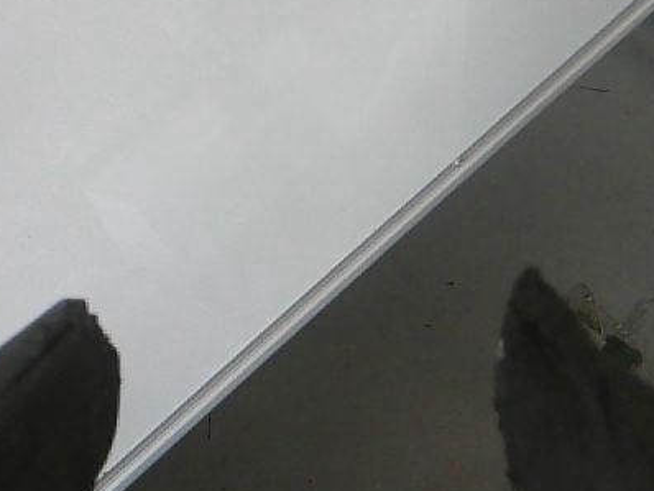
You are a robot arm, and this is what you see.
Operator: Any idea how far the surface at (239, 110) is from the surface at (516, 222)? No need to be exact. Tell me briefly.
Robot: ~87 centimetres
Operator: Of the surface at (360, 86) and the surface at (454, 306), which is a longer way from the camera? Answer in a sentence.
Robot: It's the surface at (454, 306).
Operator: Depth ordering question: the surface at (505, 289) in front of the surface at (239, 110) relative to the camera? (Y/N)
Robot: N
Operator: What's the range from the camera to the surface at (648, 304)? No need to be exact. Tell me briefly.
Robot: Close to 114 centimetres.
